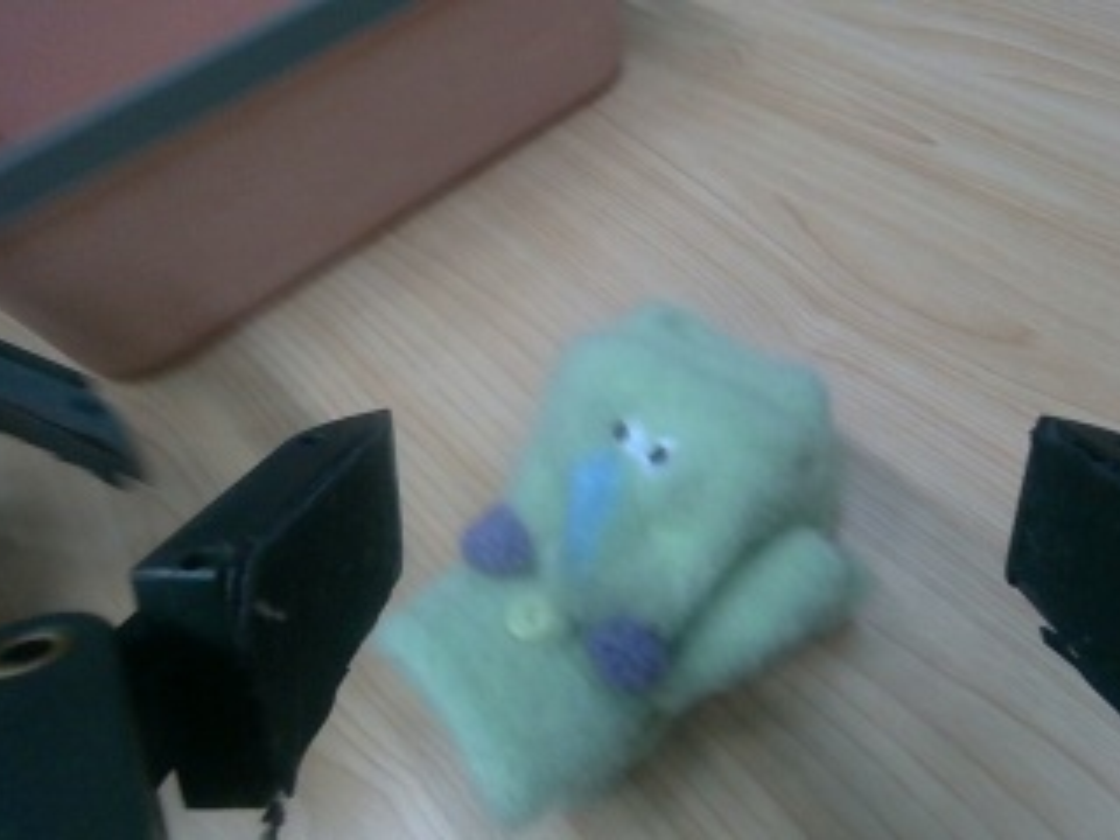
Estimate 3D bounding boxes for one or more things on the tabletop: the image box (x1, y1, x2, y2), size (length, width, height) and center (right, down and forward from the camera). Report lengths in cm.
- green plush toy: [382, 304, 861, 822]; [10.5, 7.9, 5.1]; [1.5, 3.1, 17.8] cm

